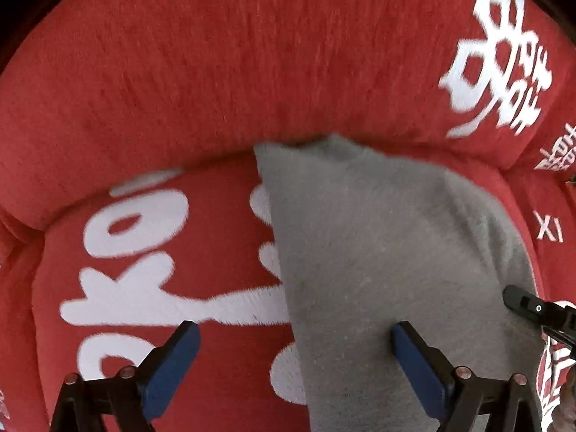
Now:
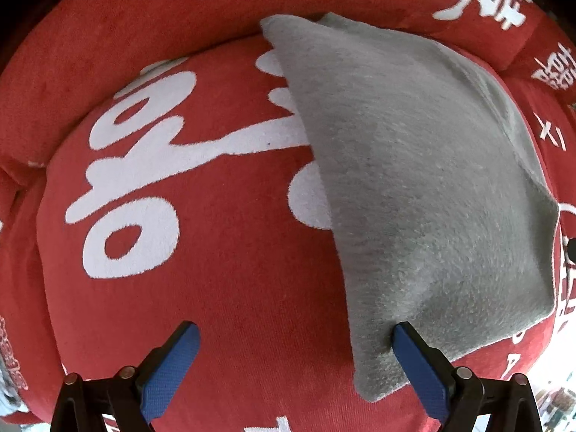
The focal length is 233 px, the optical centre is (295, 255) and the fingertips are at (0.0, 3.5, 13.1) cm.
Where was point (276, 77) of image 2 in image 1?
[267, 226]
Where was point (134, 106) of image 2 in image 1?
[128, 220]
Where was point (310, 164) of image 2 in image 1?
[292, 344]
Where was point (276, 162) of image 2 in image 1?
[261, 338]
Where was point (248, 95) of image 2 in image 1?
[238, 247]
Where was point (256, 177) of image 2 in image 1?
[241, 350]
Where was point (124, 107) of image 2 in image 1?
[118, 215]
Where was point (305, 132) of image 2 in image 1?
[287, 308]
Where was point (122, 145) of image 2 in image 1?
[114, 265]
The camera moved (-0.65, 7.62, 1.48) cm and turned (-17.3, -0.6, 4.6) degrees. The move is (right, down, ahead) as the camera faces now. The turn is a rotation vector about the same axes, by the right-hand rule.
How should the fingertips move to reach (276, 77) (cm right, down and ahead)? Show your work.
Same point in image 1: (267, 226)
Lens distortion: too large to triangulate
Depth ≈ 15.6 cm
Right of the camera ≈ -1.6 cm
Down from the camera ≈ -15.3 cm
Offset = (right, down, depth) − fingertips = (-1.6, -15.3, 15.6) − (0.0, 3.5, 13.1) = (-1.6, -18.8, 2.5) cm
Between the fingers? no
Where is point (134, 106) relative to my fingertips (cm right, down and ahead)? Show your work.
Same point in image 1: (128, 220)
Lens distortion: too large to triangulate
Depth ≈ 16.0 cm
Right of the camera ≈ -16.6 cm
Down from the camera ≈ -15.4 cm
Offset = (right, down, depth) − fingertips = (-16.6, -15.4, 16.0) − (0.0, 3.5, 13.1) = (-16.6, -18.9, 2.9) cm
Between the fingers? no
